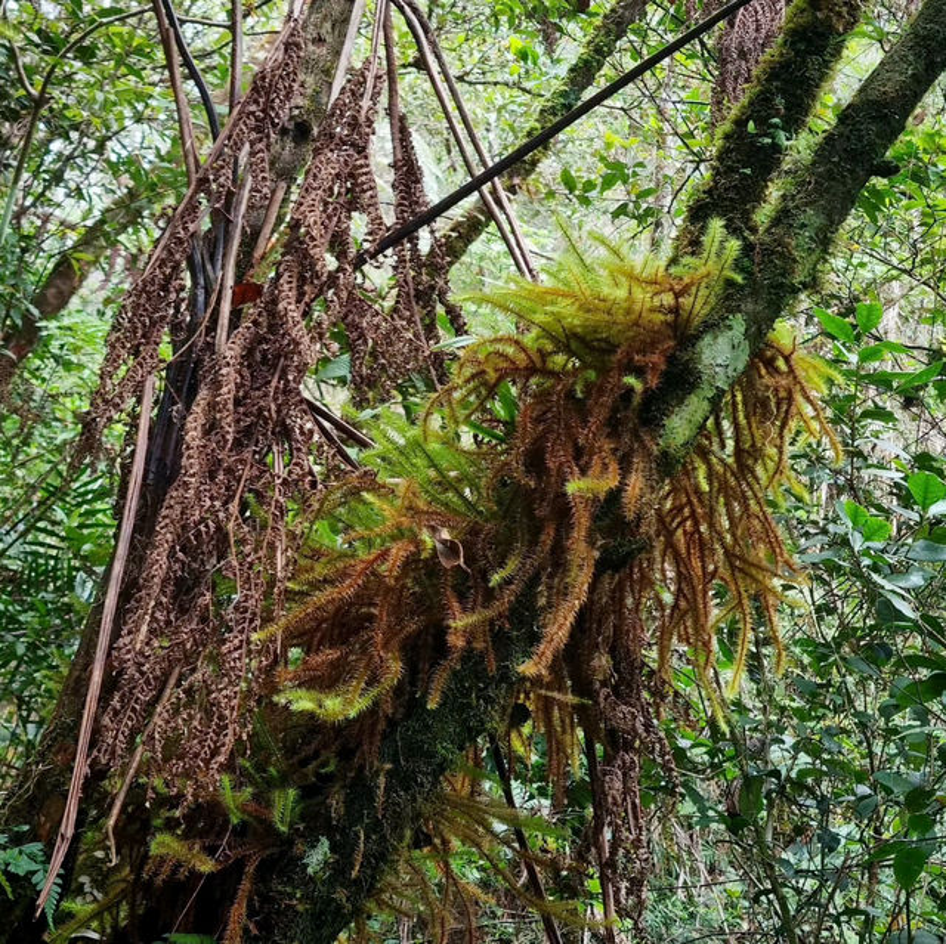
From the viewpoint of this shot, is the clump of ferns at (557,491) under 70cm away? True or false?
False
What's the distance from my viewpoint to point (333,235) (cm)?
Approximately 149.2cm
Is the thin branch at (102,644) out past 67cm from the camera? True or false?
True
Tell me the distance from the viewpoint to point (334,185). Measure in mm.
Approximately 1480mm
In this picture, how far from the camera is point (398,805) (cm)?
Approximately 147.1cm
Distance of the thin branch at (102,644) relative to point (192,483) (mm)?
Approximately 203mm
